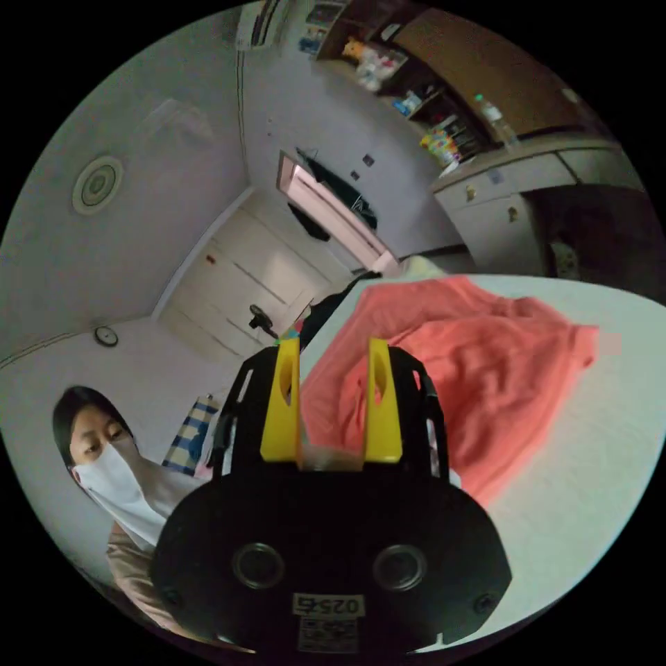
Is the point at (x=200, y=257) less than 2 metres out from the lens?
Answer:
Nope.
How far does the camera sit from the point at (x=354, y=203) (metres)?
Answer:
1.94
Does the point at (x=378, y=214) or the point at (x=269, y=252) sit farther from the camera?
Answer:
point at (x=269, y=252)
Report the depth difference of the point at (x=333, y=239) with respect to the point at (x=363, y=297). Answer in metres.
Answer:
2.54
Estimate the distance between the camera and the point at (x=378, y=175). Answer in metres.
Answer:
1.44
